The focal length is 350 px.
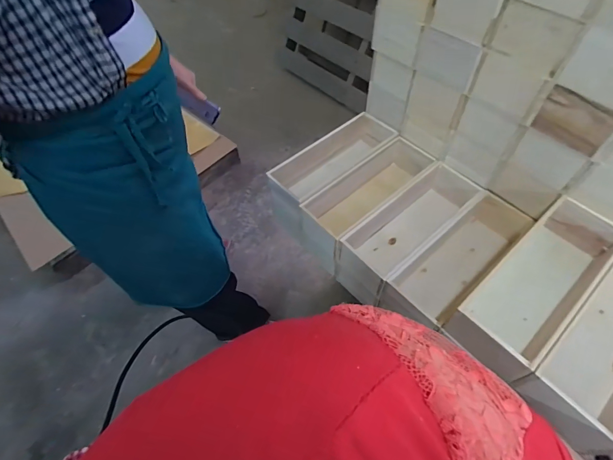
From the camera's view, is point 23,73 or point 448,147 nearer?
point 23,73

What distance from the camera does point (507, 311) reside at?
63.6 centimetres

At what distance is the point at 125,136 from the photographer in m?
0.551

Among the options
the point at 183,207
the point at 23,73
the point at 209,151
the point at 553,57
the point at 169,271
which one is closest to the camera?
the point at 23,73

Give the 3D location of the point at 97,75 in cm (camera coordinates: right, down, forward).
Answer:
(-28.1, -20.8, 47.3)

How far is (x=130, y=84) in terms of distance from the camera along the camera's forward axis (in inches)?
20.71

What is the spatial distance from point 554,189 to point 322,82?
1.575m

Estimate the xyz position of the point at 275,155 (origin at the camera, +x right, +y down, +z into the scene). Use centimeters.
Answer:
(-15.0, -35.8, 169.8)

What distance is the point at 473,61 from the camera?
653 millimetres

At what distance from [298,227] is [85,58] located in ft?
1.777

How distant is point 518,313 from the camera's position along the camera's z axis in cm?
63.1

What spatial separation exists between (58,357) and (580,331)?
154.0cm

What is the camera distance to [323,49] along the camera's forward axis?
2.142 meters

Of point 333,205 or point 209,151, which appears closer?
point 333,205

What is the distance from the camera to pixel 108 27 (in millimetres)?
468

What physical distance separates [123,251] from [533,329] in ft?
2.898

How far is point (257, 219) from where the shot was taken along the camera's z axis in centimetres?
159.1

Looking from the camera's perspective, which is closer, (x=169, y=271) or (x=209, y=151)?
(x=169, y=271)

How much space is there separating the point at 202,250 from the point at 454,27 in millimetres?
742

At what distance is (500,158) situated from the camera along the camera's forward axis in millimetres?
730

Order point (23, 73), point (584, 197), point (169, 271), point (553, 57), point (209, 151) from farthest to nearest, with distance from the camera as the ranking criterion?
point (209, 151) > point (169, 271) > point (584, 197) > point (553, 57) > point (23, 73)

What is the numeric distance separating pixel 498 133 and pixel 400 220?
0.285 meters

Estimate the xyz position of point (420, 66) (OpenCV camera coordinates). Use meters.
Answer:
(0.244, -0.349, 0.749)
